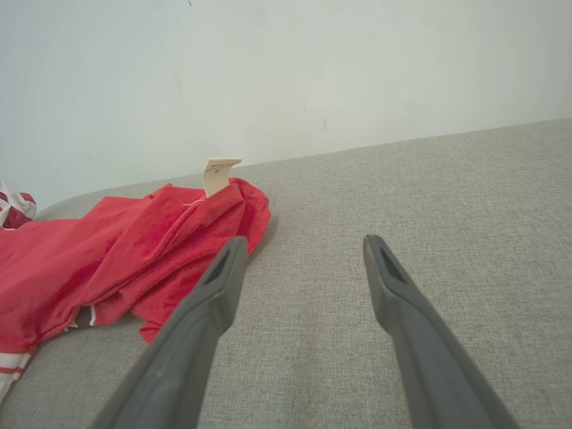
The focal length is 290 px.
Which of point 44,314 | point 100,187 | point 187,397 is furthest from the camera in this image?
point 100,187

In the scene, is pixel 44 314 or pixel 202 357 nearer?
pixel 202 357

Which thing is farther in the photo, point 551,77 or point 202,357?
point 551,77

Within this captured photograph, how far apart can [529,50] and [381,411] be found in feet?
1.883

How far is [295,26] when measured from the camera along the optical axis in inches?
20.11

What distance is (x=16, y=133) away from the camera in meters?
0.799

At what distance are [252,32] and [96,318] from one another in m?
0.510

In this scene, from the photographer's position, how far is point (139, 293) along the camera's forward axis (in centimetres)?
20.3

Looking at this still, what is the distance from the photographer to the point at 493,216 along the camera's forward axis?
0.204 meters

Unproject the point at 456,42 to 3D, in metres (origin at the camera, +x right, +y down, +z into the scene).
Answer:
(0.273, -0.277, 0.452)

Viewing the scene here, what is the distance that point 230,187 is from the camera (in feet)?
0.734

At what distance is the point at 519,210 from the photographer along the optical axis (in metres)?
0.202

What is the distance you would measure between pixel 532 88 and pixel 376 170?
0.370m

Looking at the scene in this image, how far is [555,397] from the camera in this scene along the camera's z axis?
0.355 ft

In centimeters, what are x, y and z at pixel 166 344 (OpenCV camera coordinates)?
(-2.8, 3.0, 6.8)

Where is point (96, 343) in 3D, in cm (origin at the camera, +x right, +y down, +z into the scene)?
(-14.1, 9.7, 22.1)

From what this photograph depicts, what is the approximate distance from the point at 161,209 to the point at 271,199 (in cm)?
13.1

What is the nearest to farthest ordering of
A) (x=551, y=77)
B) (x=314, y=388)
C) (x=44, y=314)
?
(x=314, y=388) < (x=44, y=314) < (x=551, y=77)

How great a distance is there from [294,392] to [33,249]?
0.279 metres

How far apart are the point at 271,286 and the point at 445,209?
15.3 centimetres

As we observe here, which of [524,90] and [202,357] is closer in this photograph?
[202,357]

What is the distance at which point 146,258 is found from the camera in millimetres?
198

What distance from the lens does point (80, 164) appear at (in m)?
0.797
